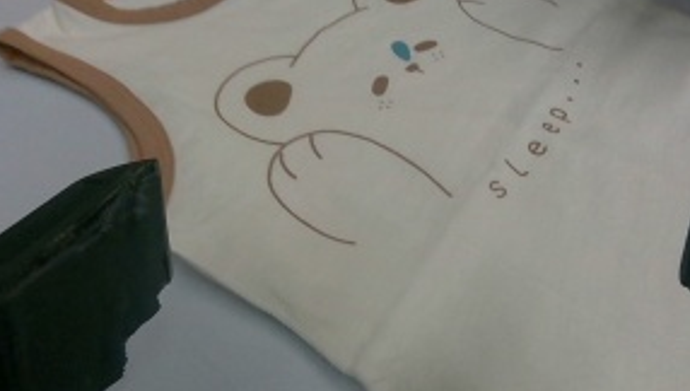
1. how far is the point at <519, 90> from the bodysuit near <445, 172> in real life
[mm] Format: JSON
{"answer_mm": 66}
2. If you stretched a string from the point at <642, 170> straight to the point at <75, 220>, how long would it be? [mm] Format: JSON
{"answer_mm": 213}
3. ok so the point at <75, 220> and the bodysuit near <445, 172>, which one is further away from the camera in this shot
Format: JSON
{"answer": "bodysuit near <445, 172>"}
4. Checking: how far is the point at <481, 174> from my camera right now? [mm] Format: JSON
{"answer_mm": 210}
